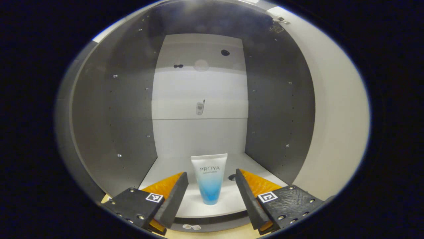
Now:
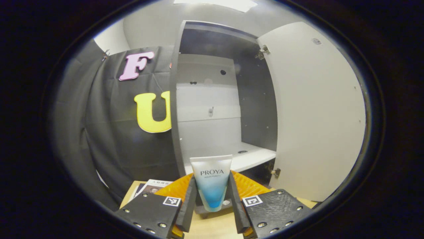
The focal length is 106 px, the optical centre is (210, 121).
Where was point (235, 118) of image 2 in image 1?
[238, 118]
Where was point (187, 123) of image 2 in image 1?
[164, 122]
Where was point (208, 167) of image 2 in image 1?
moved
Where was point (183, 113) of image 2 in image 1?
[159, 108]
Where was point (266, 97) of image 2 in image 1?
[291, 88]
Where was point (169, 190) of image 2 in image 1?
on the gripper
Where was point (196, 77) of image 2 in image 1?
[184, 58]
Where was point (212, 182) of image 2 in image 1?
moved
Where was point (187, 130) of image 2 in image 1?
[164, 133]
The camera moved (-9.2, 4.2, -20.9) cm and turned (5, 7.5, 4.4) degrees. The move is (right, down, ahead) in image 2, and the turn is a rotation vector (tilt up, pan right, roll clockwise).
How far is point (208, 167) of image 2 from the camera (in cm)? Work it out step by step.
Same point in image 1: it moved, so can't triangulate
Estimated depth ≈ 12.0 cm
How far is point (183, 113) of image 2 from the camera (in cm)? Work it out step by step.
Same point in image 1: (159, 108)
Lens distortion: too large to triangulate
Estimated depth ≈ 54.1 cm
